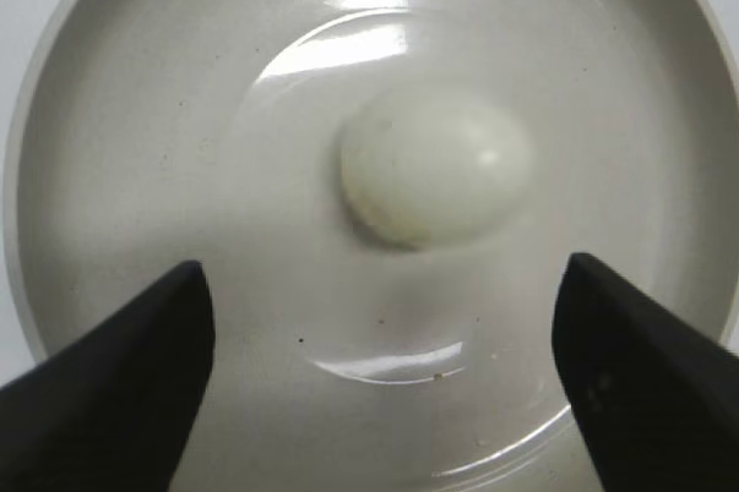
Q: Say how the jaws should travel, in their own frame, to arrive at the plate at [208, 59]. (Unit: centimeters) Positive means right and up and forward.
A: -5.1, +3.3, +7.9
